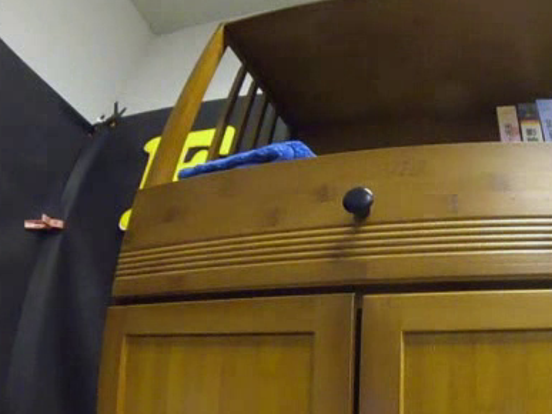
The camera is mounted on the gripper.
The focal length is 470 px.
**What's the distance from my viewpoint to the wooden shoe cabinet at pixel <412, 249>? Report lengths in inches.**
Approximately 14.0 inches.

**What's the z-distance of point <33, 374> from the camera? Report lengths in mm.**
Approximately 882 millimeters.

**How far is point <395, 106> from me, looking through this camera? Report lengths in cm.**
Approximately 91.9 centimeters.

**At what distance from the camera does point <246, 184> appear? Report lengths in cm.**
Approximately 47.1 centimeters.

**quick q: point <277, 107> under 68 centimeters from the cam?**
No.

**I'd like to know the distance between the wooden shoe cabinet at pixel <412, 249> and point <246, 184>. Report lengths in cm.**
Approximately 19.4 centimeters.

